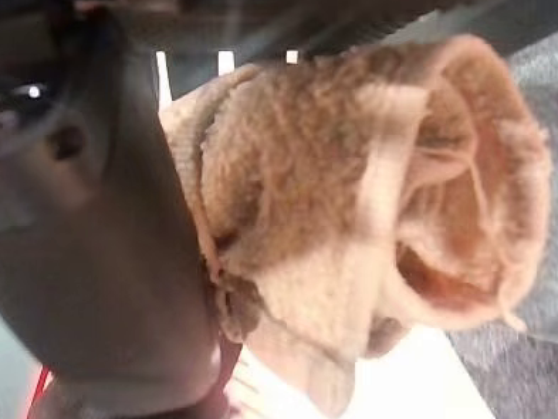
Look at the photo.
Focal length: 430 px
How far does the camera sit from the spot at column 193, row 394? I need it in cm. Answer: That's 10.2cm.
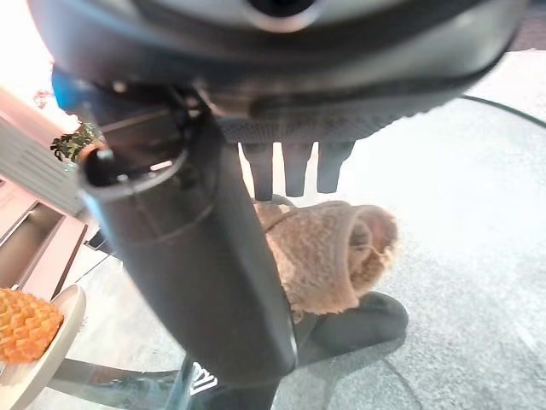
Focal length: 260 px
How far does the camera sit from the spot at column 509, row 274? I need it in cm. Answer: That's 39.7cm.
